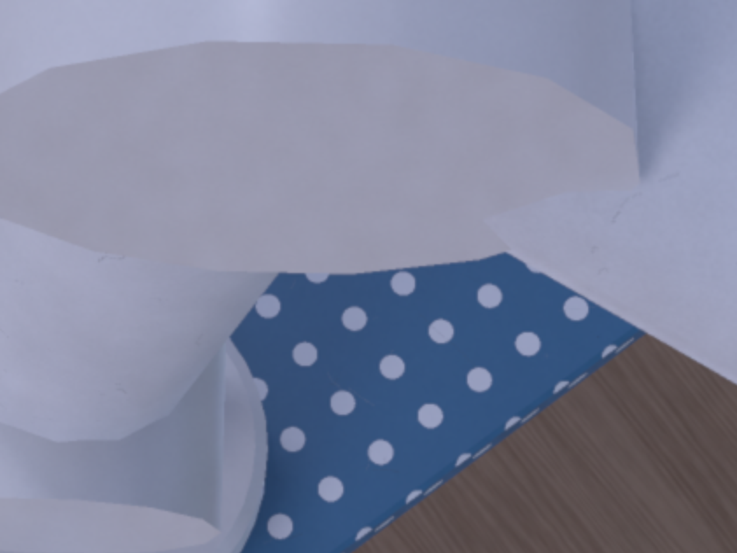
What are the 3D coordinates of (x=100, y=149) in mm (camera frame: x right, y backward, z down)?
(-33, -250, -16)

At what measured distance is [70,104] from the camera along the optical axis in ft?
0.772

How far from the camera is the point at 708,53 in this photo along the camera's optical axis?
0.257m

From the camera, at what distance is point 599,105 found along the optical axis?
0.778 feet

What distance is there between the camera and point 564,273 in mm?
286

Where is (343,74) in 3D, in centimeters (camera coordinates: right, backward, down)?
(-0.3, -22.7, -2.2)

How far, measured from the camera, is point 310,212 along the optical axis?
273 mm

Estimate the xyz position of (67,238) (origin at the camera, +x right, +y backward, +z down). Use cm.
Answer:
(-4.2, -28.5, -0.5)

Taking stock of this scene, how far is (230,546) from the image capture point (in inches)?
25.45

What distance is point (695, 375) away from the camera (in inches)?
61.90

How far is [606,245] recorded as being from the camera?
273 millimetres

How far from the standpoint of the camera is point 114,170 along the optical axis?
257mm
